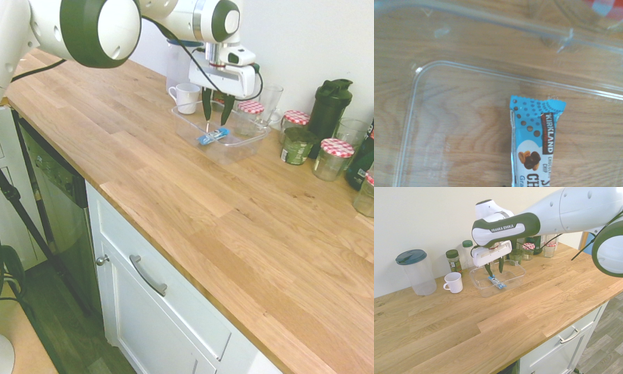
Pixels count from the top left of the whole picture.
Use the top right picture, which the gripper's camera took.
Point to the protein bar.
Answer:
(534,140)

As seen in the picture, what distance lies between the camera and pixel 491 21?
0.646 feet

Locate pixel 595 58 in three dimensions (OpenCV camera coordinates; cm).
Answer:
(8.3, -2.8, 20.3)

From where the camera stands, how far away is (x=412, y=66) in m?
0.191

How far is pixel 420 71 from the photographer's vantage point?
0.191 meters

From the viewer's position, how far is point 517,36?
19.7 centimetres

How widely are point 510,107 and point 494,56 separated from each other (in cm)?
4.7

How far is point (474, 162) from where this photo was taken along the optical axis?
19.6cm

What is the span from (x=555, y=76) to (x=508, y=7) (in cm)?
7.0

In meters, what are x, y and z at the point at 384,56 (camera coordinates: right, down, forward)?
(-0.091, -0.028, 0.189)

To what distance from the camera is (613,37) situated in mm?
205

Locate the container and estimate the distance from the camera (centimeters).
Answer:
(410, 116), 19.1 centimeters

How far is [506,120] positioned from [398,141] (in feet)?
0.291

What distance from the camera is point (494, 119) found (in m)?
0.197

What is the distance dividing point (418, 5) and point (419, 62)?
0.046 m

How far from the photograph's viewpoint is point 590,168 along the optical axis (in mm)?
204
